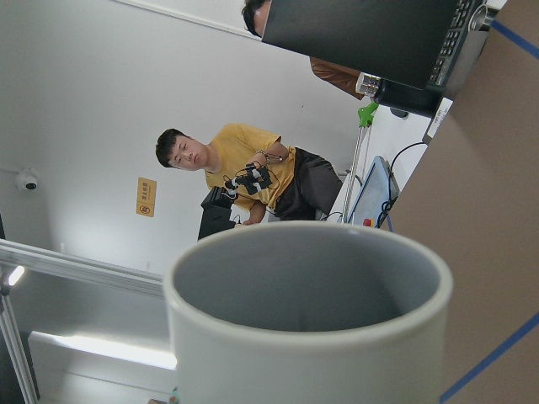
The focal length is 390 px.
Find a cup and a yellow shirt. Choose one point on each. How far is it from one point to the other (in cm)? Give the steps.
Cup: at (306, 286), depth: about 15.6 cm
Yellow shirt: at (238, 150), depth: about 210.2 cm
Difference across the image: about 35.9 cm
Depth difference = 210.2 - 15.6 = 194.6 cm
Straight-line distance = sqrt(difference across the image^2 + depth difference^2) = sqrt(35.9^2 + 194.6^2) = 197.9 cm
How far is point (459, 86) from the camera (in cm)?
74.0
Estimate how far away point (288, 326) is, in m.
0.16
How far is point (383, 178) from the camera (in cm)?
111.8
